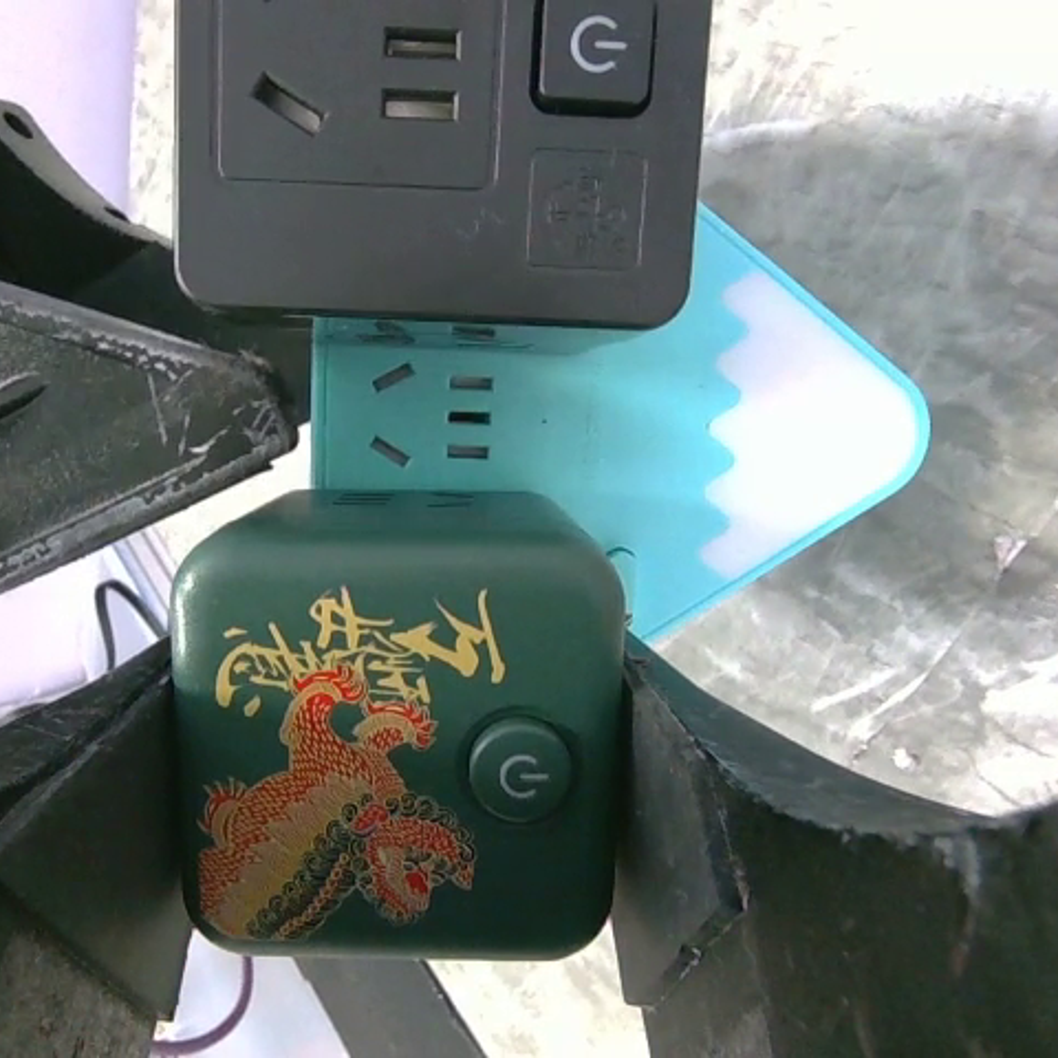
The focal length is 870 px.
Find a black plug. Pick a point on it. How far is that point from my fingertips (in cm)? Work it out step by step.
Where the fingertips would meet: pixel (406, 631), depth: about 14.9 cm
Black plug: pixel (404, 159), depth: about 9.2 cm
Forward = object depth - fingertip depth = 9.2 - 14.9 = -5.7 cm
Right of the fingertips: about 0.2 cm
Down from the fingertips: about -5.7 cm
Total distance = sqrt(forward^2 + right^2 + down^2) = sqrt((-5.7)^2 + 0.2^2 + (-5.7)^2) = 8.1 cm
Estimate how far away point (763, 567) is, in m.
0.158
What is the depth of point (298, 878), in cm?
10.9
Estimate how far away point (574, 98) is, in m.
0.090
